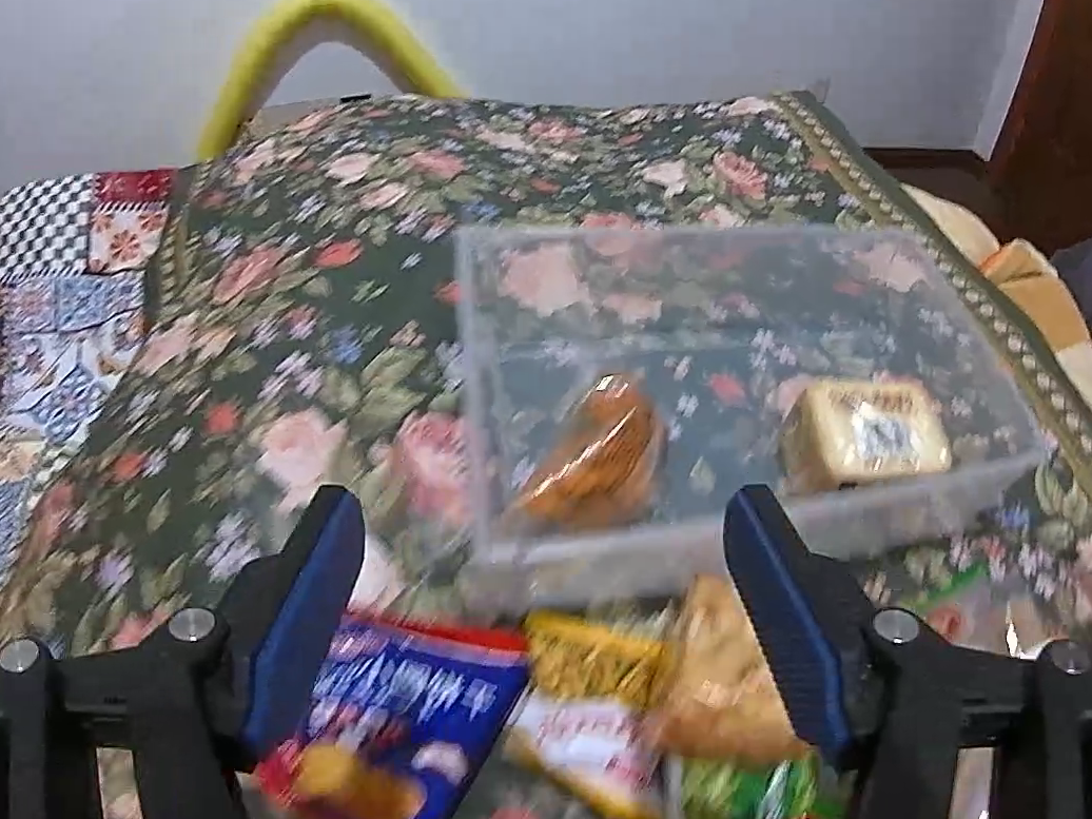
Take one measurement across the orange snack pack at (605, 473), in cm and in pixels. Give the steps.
Physical span ≈ 4.6 cm
Opposite edges: (556, 441), (650, 503)
Apparent span = √((650 - 556)² + (503 - 441)²) = 113 px
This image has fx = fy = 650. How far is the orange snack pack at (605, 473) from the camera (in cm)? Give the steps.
Depth = focal length × physical span / apparent span = 650 × 4.6 / 113 = 26.5 cm
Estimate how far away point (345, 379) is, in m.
0.318
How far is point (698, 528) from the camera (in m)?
0.200
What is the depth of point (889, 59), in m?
1.624
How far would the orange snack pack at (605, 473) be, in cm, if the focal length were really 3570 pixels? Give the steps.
Depth = focal length × physical span / apparent span = 3570 × 4.6 / 113 = 145.3 cm
